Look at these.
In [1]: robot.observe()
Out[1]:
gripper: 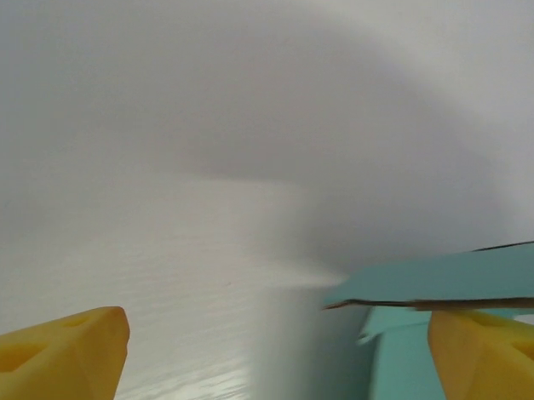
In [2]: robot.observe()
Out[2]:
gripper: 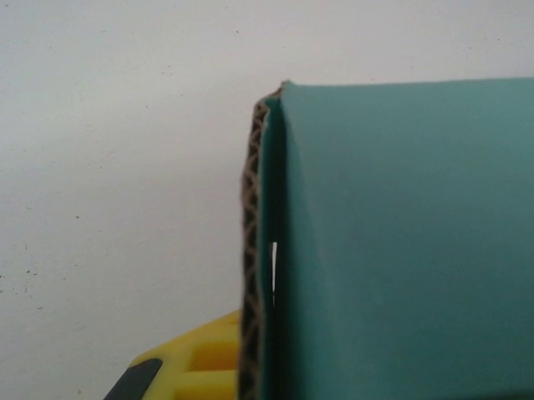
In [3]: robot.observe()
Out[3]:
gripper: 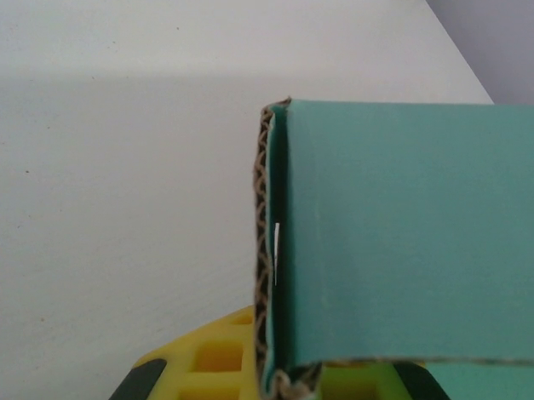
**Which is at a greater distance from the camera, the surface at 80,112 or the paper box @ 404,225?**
The surface at 80,112

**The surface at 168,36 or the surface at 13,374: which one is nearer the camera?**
The surface at 13,374

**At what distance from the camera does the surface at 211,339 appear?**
7.1 centimetres

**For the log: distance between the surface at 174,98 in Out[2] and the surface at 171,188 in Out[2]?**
5.9 centimetres

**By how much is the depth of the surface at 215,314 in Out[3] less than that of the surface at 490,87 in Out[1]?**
14.3 centimetres

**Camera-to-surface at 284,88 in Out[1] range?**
18.4 centimetres

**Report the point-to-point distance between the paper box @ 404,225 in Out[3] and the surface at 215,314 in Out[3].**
13.6 centimetres

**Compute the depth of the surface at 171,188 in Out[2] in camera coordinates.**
15.2 centimetres

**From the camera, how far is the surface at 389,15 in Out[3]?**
51.3 centimetres

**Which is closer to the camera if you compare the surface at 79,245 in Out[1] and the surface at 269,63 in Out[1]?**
The surface at 79,245 in Out[1]

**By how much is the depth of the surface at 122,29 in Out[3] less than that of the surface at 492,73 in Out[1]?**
10.0 centimetres

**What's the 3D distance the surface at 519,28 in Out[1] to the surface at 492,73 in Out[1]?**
8.7 centimetres

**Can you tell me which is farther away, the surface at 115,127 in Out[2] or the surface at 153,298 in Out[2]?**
The surface at 115,127 in Out[2]

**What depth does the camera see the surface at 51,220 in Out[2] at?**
14.0 centimetres

